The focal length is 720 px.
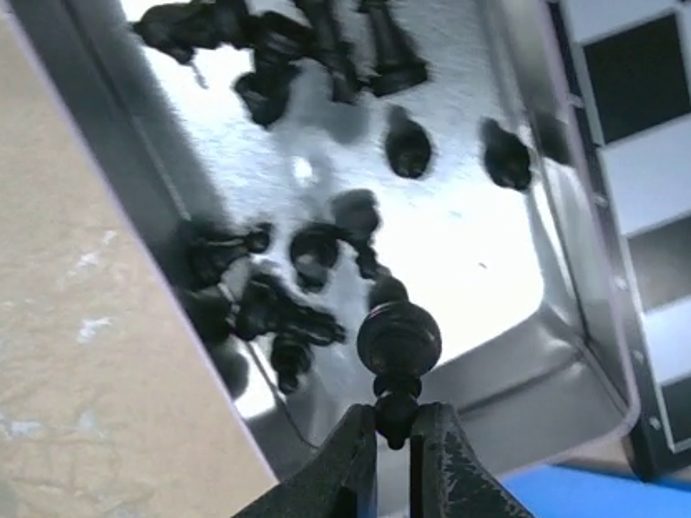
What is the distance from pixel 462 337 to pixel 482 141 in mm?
71

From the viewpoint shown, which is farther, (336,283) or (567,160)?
(336,283)

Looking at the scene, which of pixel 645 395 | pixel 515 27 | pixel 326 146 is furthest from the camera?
pixel 645 395

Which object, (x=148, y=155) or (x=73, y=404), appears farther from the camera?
(x=73, y=404)

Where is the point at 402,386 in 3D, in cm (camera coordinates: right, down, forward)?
(1.5, 3.2, 17.7)

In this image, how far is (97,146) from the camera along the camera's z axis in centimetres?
18.5

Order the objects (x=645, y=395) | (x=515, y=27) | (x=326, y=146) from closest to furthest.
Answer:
(x=515, y=27) → (x=326, y=146) → (x=645, y=395)

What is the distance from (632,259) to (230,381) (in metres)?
0.135

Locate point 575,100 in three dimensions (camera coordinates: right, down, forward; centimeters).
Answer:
(6.9, -4.8, 20.9)

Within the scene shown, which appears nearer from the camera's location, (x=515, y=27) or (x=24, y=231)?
(x=515, y=27)

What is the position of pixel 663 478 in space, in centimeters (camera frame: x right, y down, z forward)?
(13.5, 9.3, 28.2)

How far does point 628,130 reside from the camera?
0.700 ft

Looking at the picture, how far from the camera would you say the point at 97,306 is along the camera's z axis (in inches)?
9.77

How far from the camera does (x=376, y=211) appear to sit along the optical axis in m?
0.236

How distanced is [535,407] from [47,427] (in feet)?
0.568

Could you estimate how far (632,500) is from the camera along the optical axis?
0.279 meters

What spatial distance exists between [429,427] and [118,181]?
110 millimetres

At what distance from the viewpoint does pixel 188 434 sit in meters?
0.268

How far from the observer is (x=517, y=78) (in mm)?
219

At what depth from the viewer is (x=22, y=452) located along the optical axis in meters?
0.269

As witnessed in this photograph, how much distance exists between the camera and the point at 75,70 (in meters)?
0.199

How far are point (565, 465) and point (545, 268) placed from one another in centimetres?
9.0

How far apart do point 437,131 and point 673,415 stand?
0.460 feet
